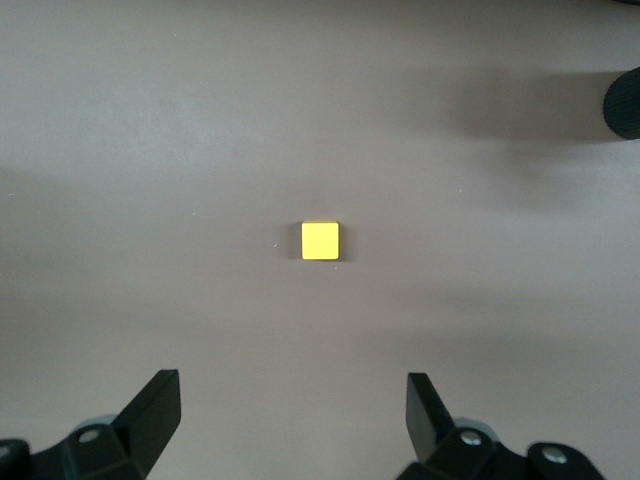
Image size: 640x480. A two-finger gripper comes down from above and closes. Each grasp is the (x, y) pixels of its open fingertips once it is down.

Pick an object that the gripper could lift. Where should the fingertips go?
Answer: [[296, 238], [343, 238]]

